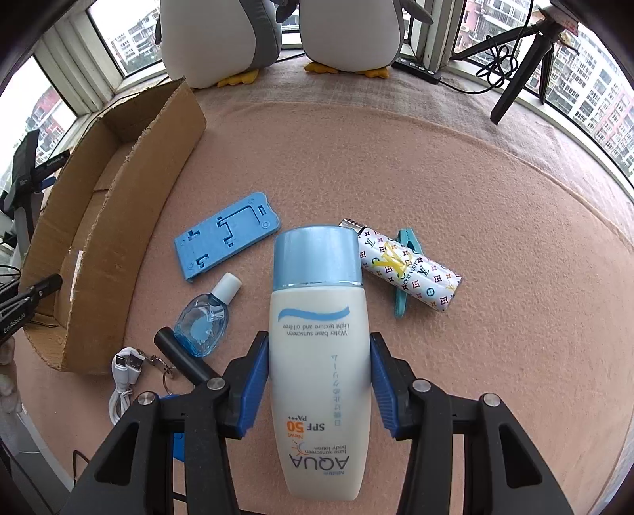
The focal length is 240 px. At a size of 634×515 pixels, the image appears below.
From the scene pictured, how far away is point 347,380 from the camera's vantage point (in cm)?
9.5

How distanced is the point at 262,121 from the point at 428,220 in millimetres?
180

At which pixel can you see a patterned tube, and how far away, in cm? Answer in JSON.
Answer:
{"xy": [413, 269], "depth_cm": 12.7}

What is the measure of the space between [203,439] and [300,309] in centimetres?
6.5

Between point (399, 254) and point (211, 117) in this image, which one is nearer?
point (399, 254)

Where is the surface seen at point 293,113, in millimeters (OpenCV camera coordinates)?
(-25, -159, 203)

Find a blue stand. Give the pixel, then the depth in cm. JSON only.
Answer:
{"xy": [226, 241], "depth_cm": 16.1}

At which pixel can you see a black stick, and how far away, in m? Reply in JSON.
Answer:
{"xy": [182, 358], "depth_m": 0.130}

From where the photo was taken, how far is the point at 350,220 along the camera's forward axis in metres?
0.153

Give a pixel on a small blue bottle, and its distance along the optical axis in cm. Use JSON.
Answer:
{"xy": [207, 320], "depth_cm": 13.6}

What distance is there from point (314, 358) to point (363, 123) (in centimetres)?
20.5

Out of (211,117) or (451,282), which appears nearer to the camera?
(451,282)

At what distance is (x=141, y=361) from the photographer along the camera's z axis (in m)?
0.134

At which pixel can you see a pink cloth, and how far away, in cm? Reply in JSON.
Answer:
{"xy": [435, 191], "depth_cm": 16.9}

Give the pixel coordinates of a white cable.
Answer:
(125, 381)

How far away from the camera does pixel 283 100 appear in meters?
0.216

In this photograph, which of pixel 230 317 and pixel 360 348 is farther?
pixel 230 317

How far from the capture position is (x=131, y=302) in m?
0.156

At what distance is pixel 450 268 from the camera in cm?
15.0

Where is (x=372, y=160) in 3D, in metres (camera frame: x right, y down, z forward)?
(0.044, -0.093, 0.179)

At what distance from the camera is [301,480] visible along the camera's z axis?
0.086 meters

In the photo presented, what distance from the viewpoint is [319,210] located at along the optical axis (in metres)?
0.168

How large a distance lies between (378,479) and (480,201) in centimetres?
22.2
